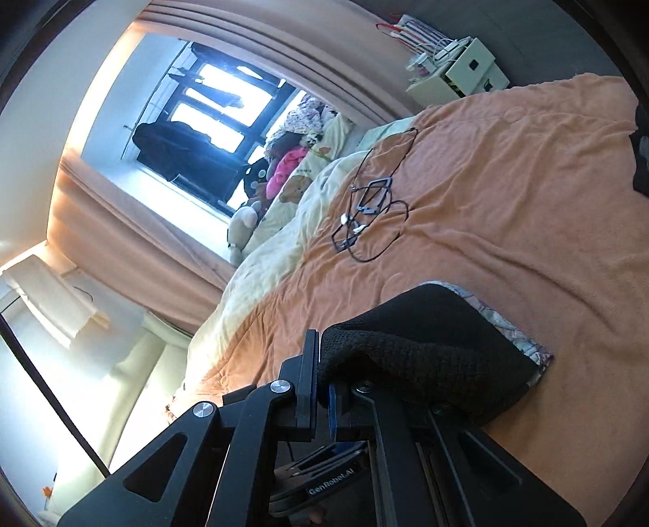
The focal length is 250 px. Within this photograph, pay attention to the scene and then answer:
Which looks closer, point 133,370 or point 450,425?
point 450,425

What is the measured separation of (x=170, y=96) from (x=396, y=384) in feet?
8.069

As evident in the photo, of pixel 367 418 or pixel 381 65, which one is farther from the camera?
pixel 381 65

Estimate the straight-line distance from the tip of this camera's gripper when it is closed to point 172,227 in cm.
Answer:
140.5

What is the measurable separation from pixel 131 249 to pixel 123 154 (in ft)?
3.007

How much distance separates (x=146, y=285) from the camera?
1.407 meters

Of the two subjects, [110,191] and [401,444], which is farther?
[110,191]

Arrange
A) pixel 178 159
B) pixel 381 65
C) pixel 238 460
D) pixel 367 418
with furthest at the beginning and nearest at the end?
pixel 178 159
pixel 381 65
pixel 367 418
pixel 238 460

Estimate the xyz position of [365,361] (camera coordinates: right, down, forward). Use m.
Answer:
(0.015, 0.032, 0.092)

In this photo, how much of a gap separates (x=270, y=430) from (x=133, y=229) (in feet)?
5.206

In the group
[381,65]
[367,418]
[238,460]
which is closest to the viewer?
[238,460]

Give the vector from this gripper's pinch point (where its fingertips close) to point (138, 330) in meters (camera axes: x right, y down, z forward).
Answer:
(-1.234, 0.333, 1.244)

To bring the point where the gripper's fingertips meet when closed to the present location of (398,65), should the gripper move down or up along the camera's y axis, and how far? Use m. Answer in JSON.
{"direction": "up", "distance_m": 1.118}

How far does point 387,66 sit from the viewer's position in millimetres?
979

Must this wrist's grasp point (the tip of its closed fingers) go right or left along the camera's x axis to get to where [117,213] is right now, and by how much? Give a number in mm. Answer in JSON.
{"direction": "left", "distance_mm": 1216}

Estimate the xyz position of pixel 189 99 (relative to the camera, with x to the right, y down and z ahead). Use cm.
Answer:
(-111.1, -144.2, 156.3)

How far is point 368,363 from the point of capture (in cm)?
9.2

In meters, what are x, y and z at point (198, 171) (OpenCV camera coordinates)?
(-0.790, -0.648, 1.409)

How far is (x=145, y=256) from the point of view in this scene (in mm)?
1274

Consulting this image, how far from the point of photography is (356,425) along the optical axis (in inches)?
2.76

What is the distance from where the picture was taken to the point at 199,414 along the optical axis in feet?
0.223

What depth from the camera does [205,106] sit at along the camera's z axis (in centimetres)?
161.4

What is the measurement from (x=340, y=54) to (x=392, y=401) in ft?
4.597

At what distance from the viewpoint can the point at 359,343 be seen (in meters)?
0.093

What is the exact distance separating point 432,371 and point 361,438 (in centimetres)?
3.6

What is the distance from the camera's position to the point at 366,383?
0.087 m

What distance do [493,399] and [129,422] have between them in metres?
1.460
